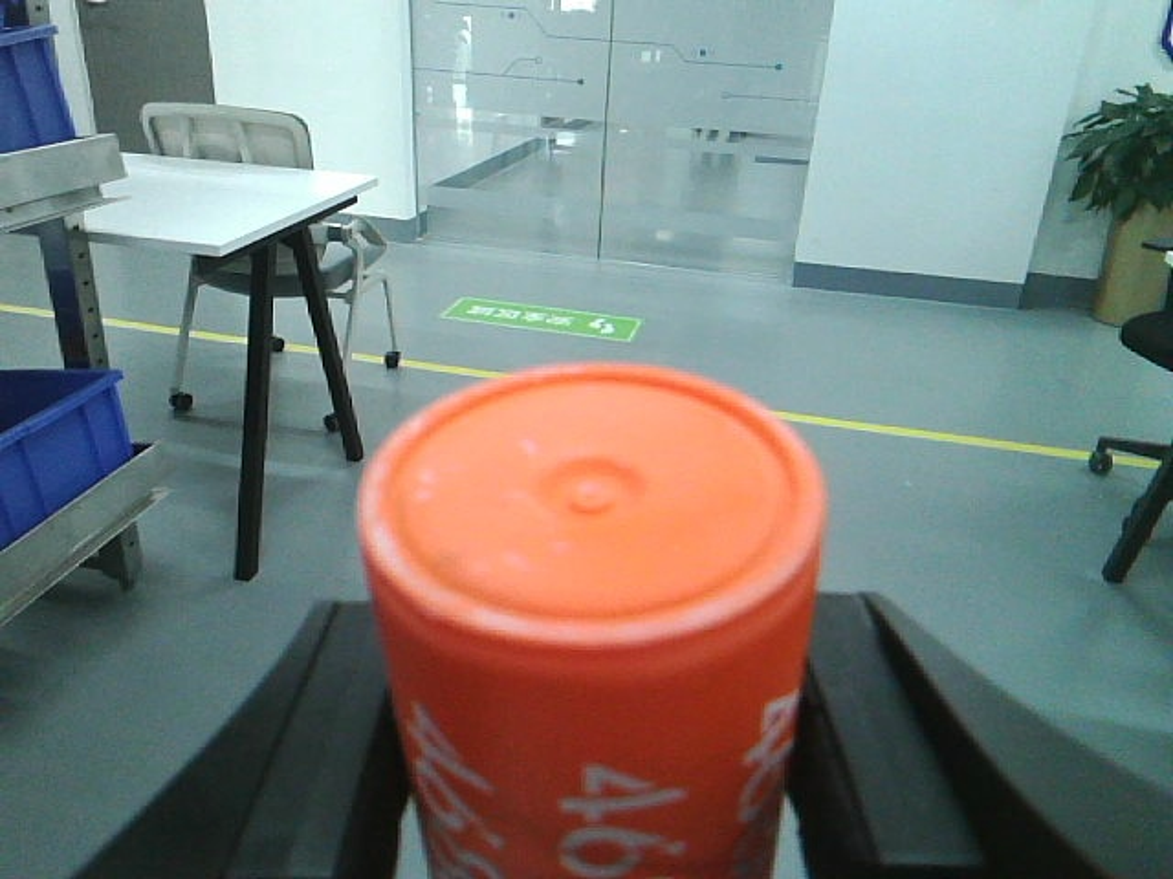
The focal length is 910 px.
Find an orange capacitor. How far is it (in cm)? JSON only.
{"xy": [596, 625], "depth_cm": 7.0}
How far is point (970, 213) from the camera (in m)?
3.737
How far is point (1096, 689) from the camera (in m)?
1.710
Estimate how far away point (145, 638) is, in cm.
171.5
